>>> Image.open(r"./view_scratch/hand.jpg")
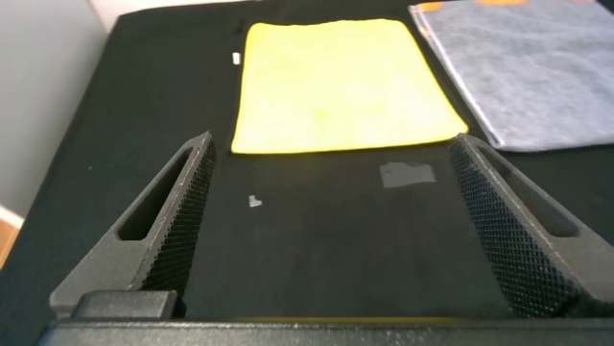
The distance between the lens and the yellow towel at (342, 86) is eighteen inches.
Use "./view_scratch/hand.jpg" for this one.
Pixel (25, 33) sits seventeen inches from the camera.
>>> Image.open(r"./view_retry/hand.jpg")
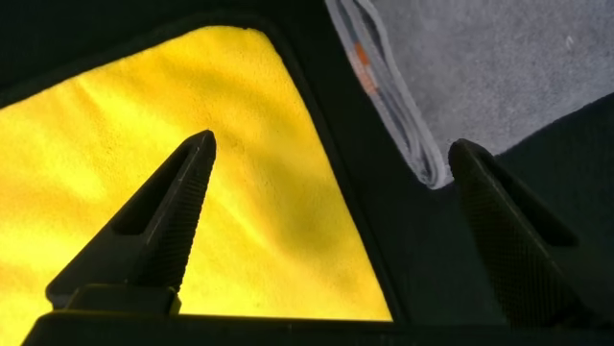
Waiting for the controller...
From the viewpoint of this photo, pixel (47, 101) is seven inches away.
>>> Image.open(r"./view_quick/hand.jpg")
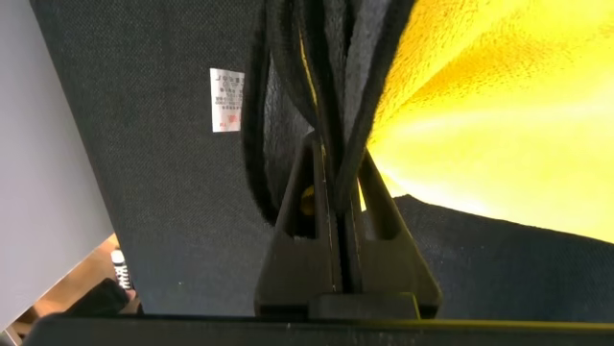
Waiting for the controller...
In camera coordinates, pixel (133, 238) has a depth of eleven inches.
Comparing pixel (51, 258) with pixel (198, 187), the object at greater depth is pixel (51, 258).
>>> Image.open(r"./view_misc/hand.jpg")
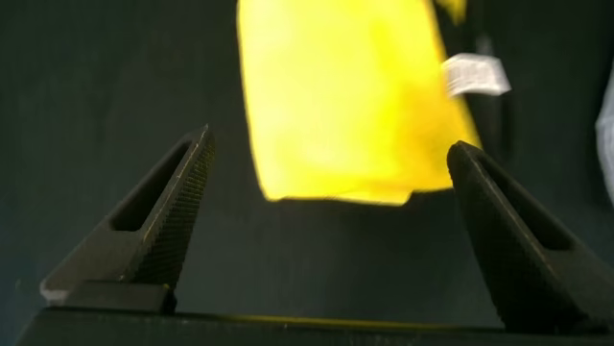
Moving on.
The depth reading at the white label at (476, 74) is nine inches.
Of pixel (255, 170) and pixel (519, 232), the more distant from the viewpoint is pixel (255, 170).
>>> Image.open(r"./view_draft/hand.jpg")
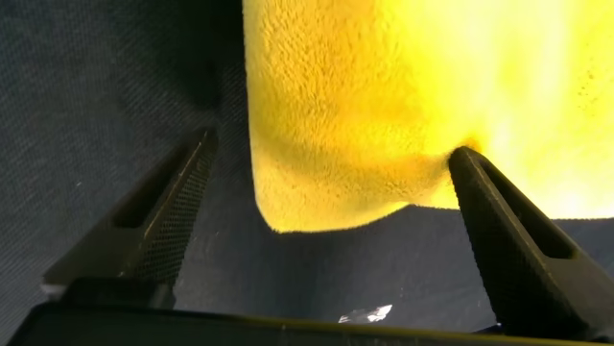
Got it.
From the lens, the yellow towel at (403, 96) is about four inches away.
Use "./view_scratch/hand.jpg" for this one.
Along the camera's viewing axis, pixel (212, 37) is twenty-one inches out.
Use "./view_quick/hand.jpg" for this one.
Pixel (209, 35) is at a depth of seven inches.
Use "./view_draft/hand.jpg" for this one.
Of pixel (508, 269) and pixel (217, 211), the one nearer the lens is pixel (508, 269).
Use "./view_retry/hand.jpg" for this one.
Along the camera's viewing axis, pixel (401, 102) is seven inches out.
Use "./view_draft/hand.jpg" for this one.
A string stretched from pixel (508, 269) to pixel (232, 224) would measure five inches.
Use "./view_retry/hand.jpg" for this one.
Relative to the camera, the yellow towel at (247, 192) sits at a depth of eight inches.
